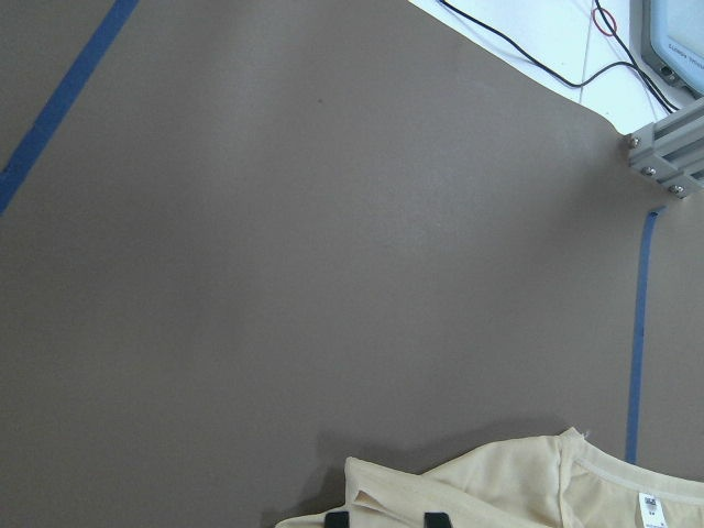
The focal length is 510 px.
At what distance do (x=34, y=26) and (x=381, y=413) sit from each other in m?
0.269

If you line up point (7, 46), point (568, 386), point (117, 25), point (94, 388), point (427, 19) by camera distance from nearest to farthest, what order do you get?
point (94, 388), point (7, 46), point (117, 25), point (568, 386), point (427, 19)

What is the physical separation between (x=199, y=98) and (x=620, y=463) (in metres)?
0.346

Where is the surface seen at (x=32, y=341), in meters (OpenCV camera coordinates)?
(-0.140, 0.033, 0.223)

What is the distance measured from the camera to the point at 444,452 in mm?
289

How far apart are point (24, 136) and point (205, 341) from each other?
13.0cm

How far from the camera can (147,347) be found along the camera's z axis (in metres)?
0.241

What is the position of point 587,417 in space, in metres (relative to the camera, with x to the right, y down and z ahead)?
(0.154, 0.098, 0.334)

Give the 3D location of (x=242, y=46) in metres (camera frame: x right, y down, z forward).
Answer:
(-0.065, -0.131, 0.304)

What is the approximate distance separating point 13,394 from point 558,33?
636 millimetres

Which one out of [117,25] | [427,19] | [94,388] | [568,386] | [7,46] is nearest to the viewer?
[94,388]

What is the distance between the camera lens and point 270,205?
285 mm

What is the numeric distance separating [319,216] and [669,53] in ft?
1.912

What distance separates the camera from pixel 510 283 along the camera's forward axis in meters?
0.339

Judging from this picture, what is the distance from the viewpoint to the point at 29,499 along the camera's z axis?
0.682 ft

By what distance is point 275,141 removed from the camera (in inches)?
11.69

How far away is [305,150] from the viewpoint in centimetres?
30.3

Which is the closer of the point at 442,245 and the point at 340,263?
the point at 340,263

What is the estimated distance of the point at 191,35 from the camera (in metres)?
0.293

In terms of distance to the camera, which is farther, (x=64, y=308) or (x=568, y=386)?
(x=568, y=386)

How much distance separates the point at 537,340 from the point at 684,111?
215 mm

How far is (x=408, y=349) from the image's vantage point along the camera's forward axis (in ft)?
0.971

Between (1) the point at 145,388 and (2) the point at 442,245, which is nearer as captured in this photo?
(1) the point at 145,388
